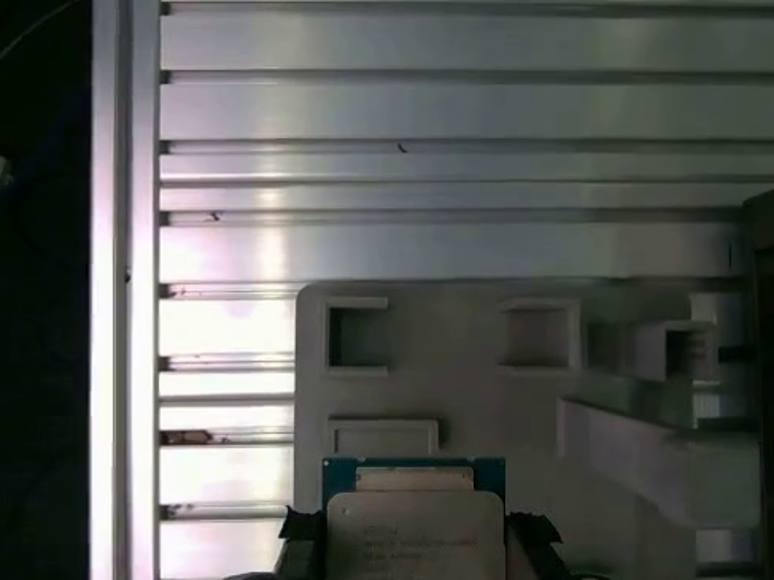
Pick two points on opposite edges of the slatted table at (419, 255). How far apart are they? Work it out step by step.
Actual size ≈ 36.1 cm
Endpoints: (94, 255), (741, 255)
Apparent size = 741 - 94 = 647 px
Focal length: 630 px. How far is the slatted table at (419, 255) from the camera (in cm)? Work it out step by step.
Depth = focal length * actual size / apparent size = 630 * 36.1 / 647 = 35.2 cm
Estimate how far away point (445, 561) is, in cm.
14.9
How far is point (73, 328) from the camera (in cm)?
114.2
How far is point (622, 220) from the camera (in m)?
0.356
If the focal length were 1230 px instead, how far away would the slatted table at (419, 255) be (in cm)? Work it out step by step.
Depth = focal length * actual size / apparent size = 1230 * 36.1 / 647 = 68.6 cm
